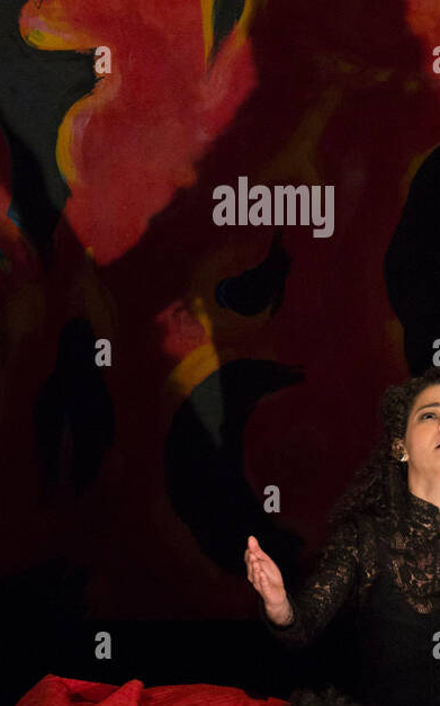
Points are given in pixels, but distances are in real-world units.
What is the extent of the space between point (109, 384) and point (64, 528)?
0.43m

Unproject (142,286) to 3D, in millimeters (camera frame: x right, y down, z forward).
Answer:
(-224, -192, 4339)

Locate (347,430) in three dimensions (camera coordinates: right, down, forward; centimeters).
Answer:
(37, 22, 434)

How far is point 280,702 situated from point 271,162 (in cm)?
150

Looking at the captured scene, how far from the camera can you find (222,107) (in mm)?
4330

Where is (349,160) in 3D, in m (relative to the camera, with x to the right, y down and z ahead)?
(0.38, -0.56, 4.33)

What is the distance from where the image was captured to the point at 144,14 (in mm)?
4329

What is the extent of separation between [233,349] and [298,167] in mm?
561

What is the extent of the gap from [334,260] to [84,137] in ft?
2.65

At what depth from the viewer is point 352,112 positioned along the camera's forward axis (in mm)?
4325

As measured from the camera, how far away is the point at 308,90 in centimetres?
432

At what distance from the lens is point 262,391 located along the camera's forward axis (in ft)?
14.3

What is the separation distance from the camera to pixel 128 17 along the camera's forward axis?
433 cm

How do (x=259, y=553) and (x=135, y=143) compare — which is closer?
(x=259, y=553)

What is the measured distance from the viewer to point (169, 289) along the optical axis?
4.34 metres

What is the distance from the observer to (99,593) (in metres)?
4.34

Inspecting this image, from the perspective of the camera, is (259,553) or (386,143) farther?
(386,143)

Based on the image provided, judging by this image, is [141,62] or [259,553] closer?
[259,553]

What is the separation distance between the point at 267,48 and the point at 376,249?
2.18 ft

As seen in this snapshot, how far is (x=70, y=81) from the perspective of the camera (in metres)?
4.33

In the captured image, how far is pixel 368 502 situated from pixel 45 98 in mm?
1483
